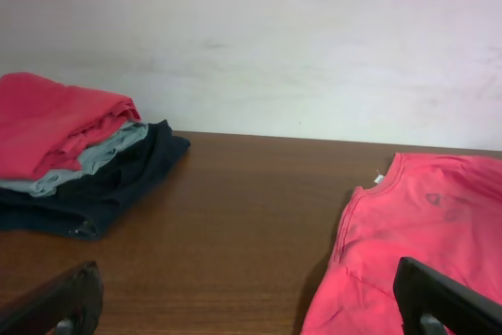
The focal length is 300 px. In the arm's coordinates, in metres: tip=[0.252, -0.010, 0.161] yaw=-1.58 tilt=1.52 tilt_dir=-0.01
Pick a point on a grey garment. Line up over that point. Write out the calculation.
Grey garment: at (92, 160)
Spot straight below the gripper: below the image
Gap right in the image ≈ -0.200 m
Gap up in the image ≈ 0.281 m
Image right, in the arm's axes = (cos(yaw), sin(yaw)) = (cos(-1.58), sin(-1.58)) = (-0.009, -1.000)
Image up, in the arm's axes = (-sin(yaw), cos(yaw)) = (1.000, -0.009)
Move = gap right × image right + gap up × image up = -0.200 × (-0.009, -1.000) + 0.281 × (1.000, -0.009) = (0.283, 0.197) m
Target = tip + move = (0.252, -0.010) + (0.283, 0.197) = (0.535, 0.187) m
Length of the move = √(0.283² + 0.197²) = 0.345 m
Already lined up (within 0.02 m)? 0.345 ≥ 0.02, so no
